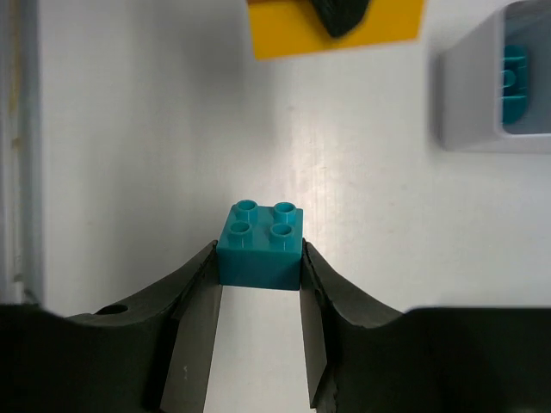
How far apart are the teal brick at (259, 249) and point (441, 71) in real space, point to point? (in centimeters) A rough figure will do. 27
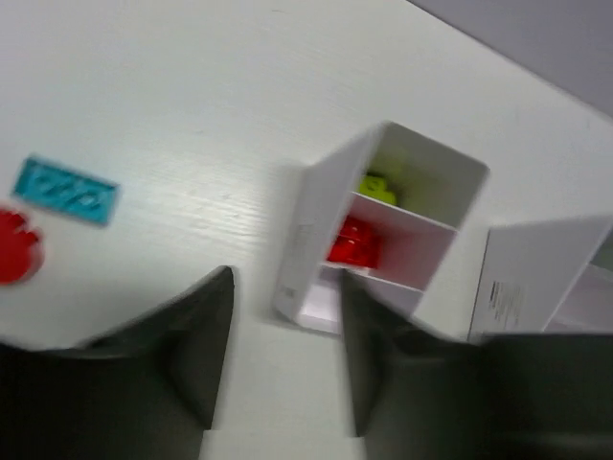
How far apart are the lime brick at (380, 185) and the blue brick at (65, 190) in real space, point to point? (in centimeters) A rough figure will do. 25
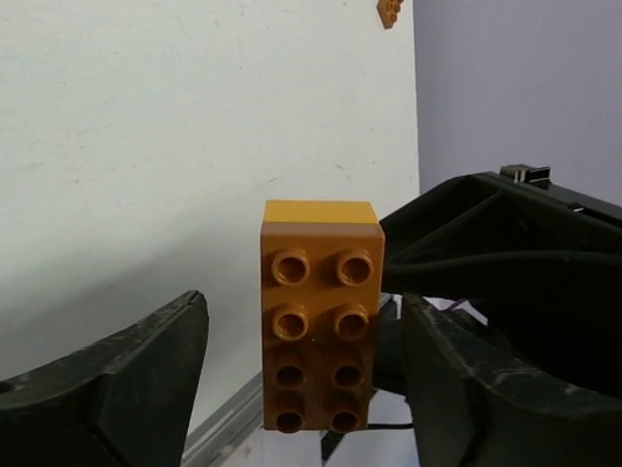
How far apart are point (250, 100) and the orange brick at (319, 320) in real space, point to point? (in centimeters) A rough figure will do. 28
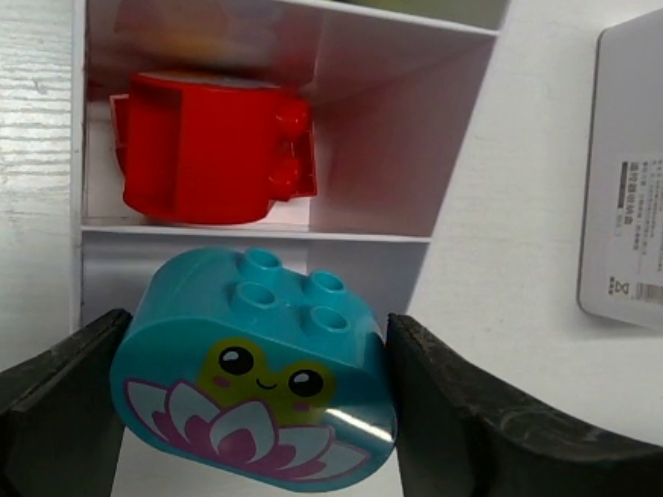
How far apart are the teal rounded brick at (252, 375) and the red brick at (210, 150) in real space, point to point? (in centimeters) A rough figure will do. 5
